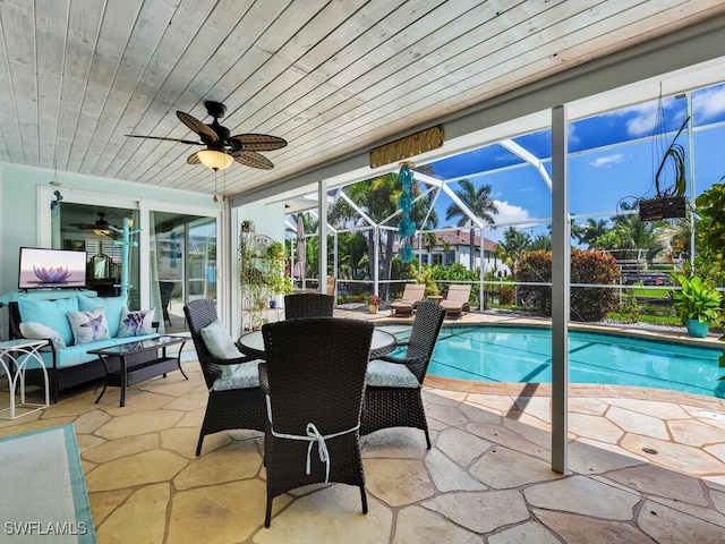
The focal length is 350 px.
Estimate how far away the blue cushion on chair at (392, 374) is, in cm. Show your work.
Endpoints: (365, 380), (419, 383)
True size ~ 38.2 cm
Size in the image = sqrt((419 - 365)**2 + (383 - 380)**2) = 54 px
Distance = focal length * true size / size in the image = 350 * 38.2 / 54 = 247.6 cm
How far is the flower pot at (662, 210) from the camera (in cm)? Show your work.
Endpoints: (638, 211), (686, 205)
True size ~ 33.7 cm
Size in the image = sqrt((686 - 638)**2 + (211 - 205)**2) = 48 px
Distance = focal length * true size / size in the image = 350 * 33.7 / 48 = 245.7 cm
